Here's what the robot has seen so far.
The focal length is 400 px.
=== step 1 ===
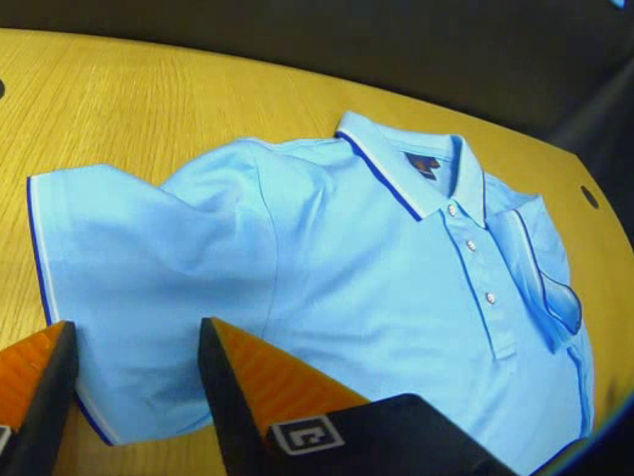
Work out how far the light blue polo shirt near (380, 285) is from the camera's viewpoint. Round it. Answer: 23 cm
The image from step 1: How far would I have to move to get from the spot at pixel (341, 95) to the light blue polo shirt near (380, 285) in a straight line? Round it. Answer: 24 cm
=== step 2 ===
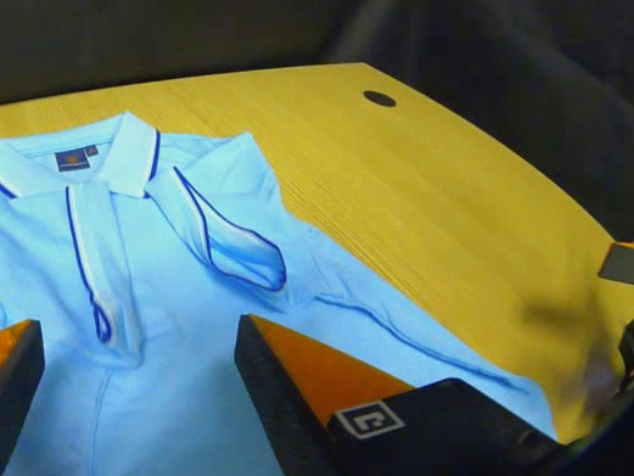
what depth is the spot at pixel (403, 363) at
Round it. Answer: 22 cm
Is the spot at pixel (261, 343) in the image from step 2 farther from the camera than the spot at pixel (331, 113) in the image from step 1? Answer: No
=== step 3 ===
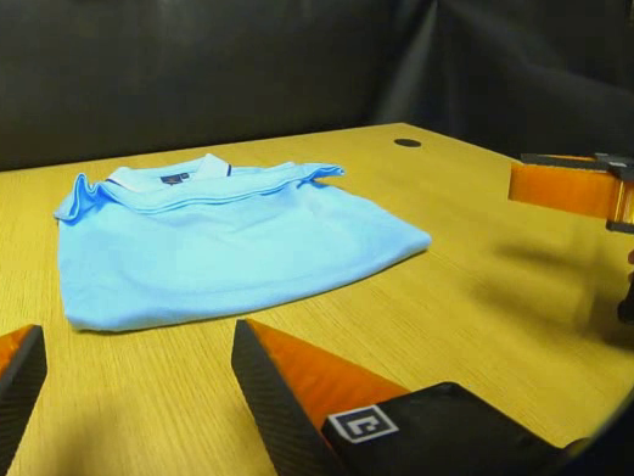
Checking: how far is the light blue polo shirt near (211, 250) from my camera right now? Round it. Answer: 32 cm
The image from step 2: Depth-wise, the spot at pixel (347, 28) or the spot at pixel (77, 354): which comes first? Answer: The spot at pixel (77, 354)
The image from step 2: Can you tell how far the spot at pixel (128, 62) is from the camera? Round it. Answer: 36 cm
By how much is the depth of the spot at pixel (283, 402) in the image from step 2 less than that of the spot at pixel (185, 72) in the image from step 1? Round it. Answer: 18 cm
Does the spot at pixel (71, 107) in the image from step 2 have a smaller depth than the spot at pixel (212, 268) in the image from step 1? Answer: No
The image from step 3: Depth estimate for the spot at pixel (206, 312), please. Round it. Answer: 25 cm
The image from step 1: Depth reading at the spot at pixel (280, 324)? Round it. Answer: 19 cm
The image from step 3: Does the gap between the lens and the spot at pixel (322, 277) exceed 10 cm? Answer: Yes
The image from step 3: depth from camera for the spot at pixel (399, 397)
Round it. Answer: 10 cm
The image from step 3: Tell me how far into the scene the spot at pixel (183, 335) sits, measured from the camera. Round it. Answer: 23 cm
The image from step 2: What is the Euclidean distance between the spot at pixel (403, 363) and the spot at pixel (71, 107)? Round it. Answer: 40 cm
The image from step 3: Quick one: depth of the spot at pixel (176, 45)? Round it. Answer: 50 cm
